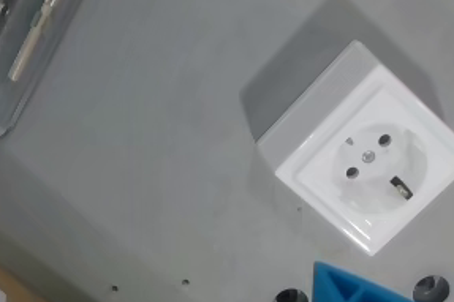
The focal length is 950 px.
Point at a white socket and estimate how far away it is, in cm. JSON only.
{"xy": [363, 152], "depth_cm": 41.5}
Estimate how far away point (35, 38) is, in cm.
41.0
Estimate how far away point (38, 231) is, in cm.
46.8
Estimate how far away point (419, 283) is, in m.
0.482
